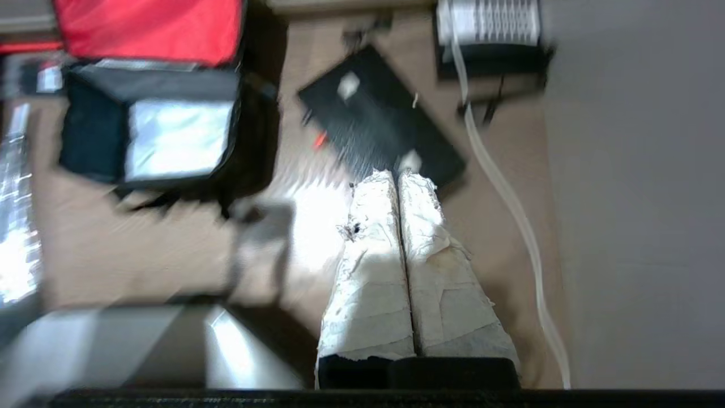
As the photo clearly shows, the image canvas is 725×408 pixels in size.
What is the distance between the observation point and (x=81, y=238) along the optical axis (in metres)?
0.753

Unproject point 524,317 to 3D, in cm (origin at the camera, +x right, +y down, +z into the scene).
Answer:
(30.4, 20.9, 69.2)

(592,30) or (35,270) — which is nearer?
(592,30)

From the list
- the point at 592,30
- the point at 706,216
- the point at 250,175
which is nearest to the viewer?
the point at 706,216

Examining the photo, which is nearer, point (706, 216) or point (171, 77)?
point (706, 216)

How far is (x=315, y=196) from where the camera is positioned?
2.436 ft

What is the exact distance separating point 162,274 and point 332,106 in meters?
0.487

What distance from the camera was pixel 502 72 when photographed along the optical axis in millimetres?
711

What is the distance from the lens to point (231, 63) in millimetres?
615

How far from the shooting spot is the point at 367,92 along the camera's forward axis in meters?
0.610

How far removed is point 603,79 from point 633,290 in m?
0.309

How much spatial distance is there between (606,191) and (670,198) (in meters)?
0.121

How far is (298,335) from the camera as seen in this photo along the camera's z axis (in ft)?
2.342

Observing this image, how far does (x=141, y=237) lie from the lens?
748 millimetres

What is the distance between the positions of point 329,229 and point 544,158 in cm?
45.1

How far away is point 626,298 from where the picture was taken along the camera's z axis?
1.695ft

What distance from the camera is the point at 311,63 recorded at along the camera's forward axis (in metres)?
0.772

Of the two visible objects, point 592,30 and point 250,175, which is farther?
point 250,175

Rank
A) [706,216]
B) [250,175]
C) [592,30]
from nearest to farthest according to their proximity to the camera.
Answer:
[706,216] < [592,30] < [250,175]

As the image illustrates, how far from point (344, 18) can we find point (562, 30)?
42.4 cm

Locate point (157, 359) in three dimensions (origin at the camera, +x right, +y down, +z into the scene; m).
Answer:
(-0.264, 0.193, 0.461)

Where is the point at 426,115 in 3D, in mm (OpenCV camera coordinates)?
(102, -153, 600)

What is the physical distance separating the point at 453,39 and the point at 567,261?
1.560ft
